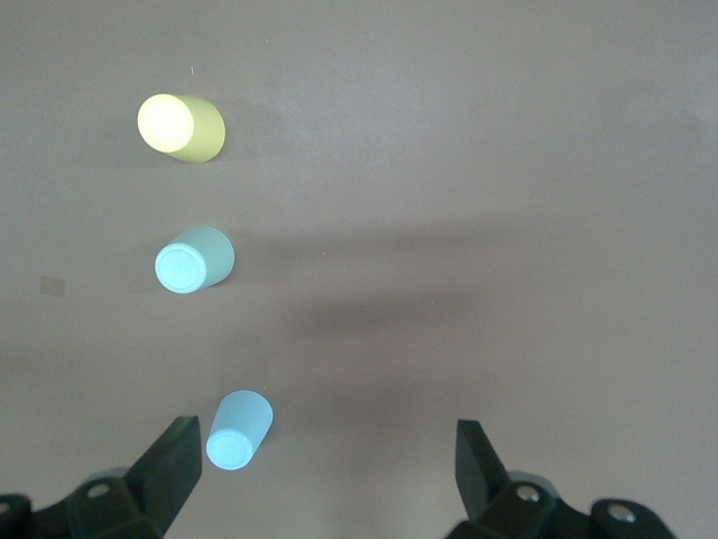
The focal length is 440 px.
Question: Estimate the real-world distance between pixel column 641, row 345 and pixel column 426, row 225. Use cm.
Answer: 34.4 centimeters

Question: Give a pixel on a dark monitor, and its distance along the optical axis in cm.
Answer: not in frame

Question: please estimate depth for the blue cup at column 238, row 431
Use cm.
Answer: 52.4 centimeters

